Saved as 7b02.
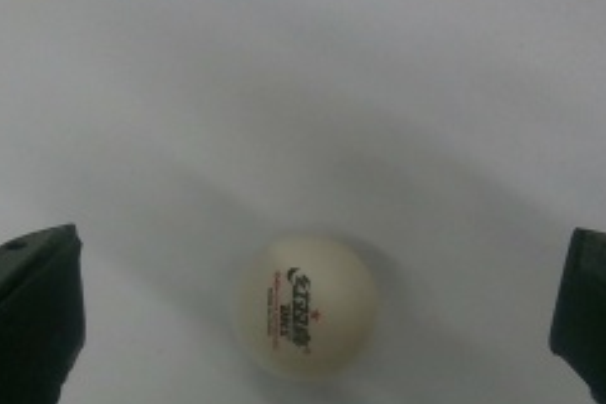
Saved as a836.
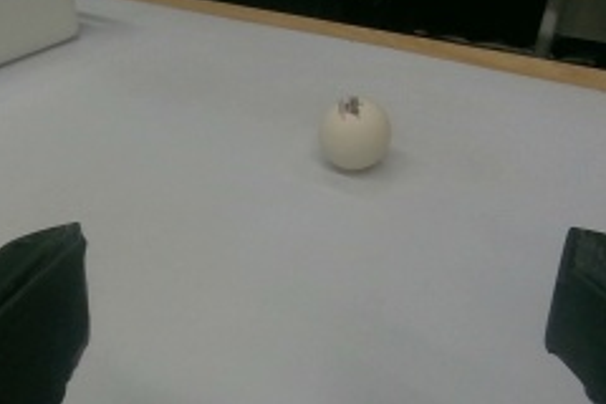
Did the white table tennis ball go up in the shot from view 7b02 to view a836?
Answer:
yes
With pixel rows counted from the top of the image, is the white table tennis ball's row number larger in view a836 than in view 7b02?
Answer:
no
